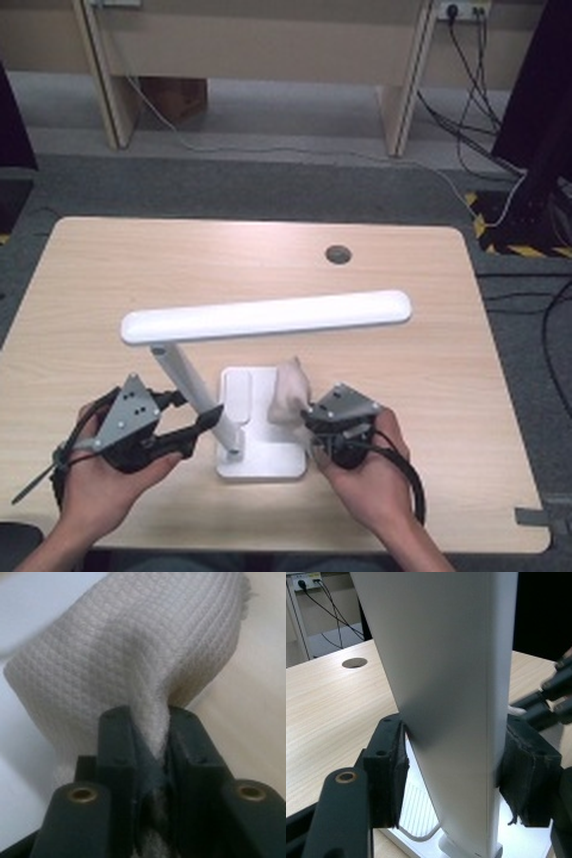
Would the bunched cream cloth at column 135, row 662 be more than 4 cm from the camera in this shot? yes
Would the spot at pixel column 270, row 582 be more than 20 cm from the camera in this shot? yes
Would the spot at pixel column 35, row 763 be more than 5.8 cm from the camera in this shot? yes
Would the spot at pixel column 83, row 712 be more than 4 cm from the camera in this shot? yes
Would the spot at pixel column 157, row 779 be more than 3 cm from the camera in this shot? yes
